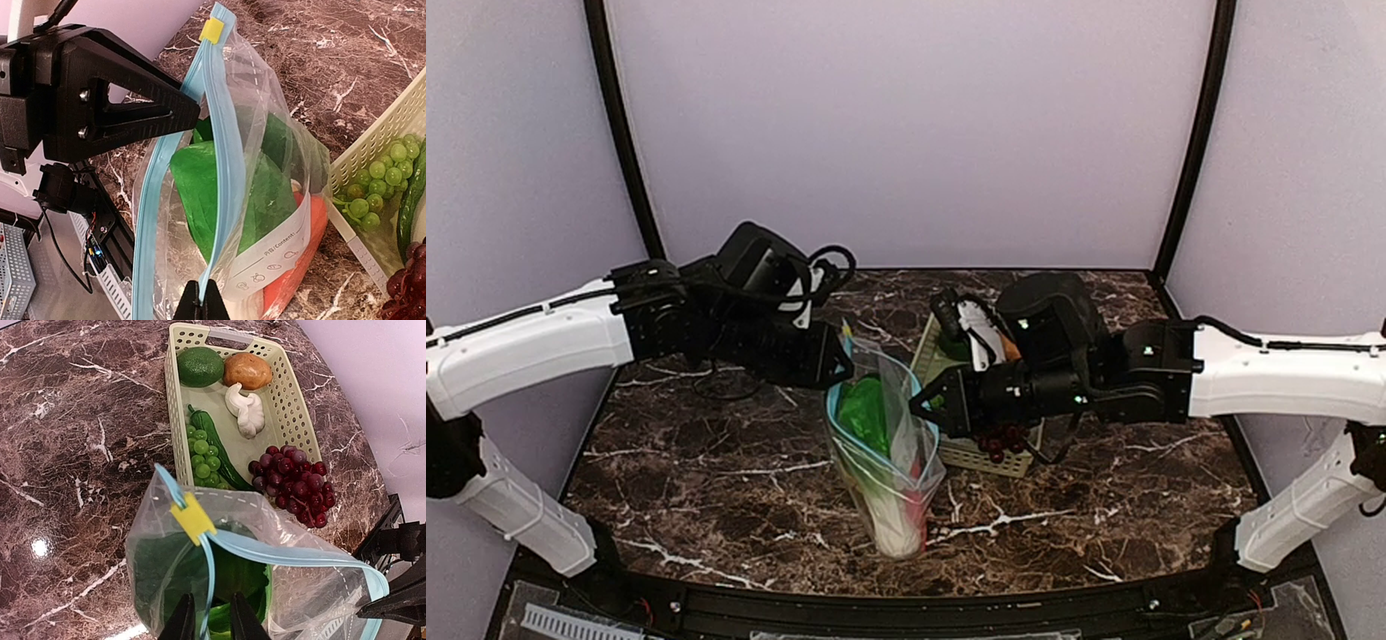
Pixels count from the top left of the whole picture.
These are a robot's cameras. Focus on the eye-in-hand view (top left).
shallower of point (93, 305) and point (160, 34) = point (93, 305)
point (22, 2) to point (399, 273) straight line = 29 cm
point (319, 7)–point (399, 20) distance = 16 cm
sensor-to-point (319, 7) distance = 40 cm
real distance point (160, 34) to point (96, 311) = 68 cm
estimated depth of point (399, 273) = 14 cm
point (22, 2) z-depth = 8 cm
